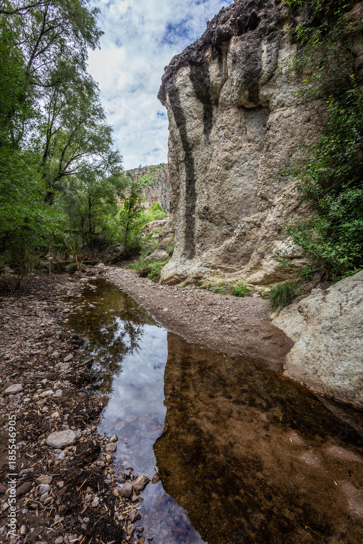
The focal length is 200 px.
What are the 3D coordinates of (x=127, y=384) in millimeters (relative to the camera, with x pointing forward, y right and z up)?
(3896, -1058, -2186)

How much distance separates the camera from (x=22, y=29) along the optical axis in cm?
1020

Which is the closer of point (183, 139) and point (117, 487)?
point (117, 487)

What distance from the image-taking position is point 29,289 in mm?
9352

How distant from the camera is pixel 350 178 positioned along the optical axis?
16.7 ft

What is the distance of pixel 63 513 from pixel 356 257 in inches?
236

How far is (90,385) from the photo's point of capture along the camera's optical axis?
371 centimetres

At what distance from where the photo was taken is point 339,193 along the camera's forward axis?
5363mm

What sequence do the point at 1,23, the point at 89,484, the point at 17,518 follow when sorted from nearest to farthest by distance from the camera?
the point at 17,518 < the point at 89,484 < the point at 1,23

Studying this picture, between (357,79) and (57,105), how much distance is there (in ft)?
51.8

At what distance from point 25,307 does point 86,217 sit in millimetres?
18368

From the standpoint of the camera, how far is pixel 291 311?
17.8 ft

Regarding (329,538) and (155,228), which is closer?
(329,538)

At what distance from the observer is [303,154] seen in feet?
23.0

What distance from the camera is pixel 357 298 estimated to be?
3664mm

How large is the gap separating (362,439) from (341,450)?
0.43 meters

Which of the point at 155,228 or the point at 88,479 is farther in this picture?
the point at 155,228

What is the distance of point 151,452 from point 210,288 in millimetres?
7253

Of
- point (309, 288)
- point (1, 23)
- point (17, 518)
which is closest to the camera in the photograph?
point (17, 518)

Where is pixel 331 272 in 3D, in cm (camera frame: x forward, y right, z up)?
(481, 359, -1)

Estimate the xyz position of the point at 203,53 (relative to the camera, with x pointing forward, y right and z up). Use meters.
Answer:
(10.38, 1.16, 11.32)

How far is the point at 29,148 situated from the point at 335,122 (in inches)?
445

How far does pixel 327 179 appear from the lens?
5398mm
